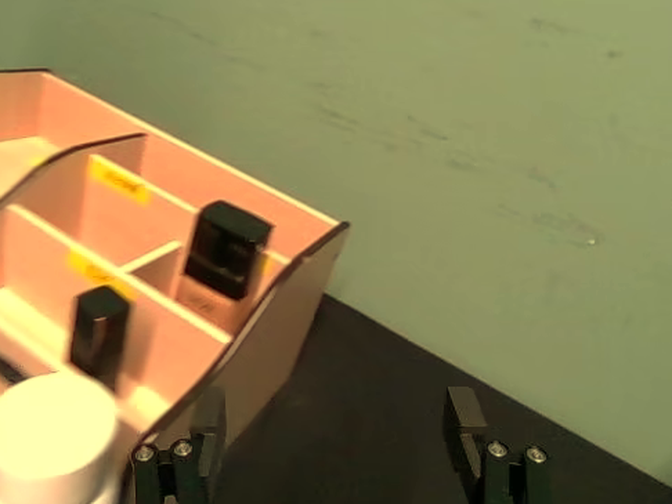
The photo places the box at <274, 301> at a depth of 27.9 cm.
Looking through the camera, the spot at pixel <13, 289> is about 32.3 cm away.
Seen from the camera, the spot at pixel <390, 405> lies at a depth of 42.6 cm.
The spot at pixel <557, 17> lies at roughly 39.3 cm from the camera.
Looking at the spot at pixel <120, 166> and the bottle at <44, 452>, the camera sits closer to the bottle at <44, 452>.
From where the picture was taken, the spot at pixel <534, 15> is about 39.9 cm away.
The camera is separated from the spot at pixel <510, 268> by 47.0 cm.
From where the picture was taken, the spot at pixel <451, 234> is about 48.0 cm away.
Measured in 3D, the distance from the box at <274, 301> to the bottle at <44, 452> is 14.3 cm.
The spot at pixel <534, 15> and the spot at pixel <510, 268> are 20.1 cm apart.
